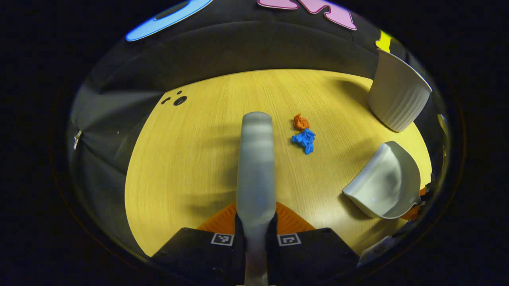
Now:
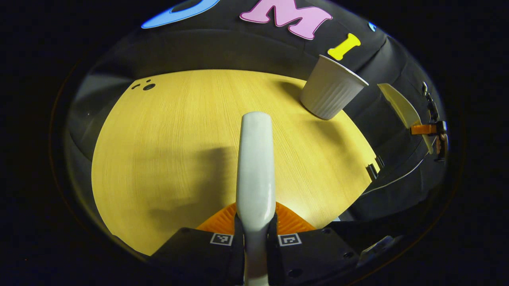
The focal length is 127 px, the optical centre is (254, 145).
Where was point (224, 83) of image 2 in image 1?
[272, 87]
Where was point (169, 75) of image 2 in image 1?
[204, 82]
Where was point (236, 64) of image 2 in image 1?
[281, 61]
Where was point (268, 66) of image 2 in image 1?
[318, 61]
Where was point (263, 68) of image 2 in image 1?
[313, 64]
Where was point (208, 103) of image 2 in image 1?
hidden
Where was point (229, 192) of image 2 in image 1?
hidden
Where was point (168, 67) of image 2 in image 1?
[200, 73]
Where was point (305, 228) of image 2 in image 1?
on the gripper
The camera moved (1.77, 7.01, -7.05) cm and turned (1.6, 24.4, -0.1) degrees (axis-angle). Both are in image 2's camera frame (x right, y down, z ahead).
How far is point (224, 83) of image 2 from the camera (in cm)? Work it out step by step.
Same point in image 1: (272, 87)
Lens distortion: too large to triangulate
Depth by eye ≈ 36.8 cm
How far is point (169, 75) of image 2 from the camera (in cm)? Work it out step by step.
Same point in image 1: (204, 82)
Lens distortion: too large to triangulate
Depth by eye ≈ 33.5 cm
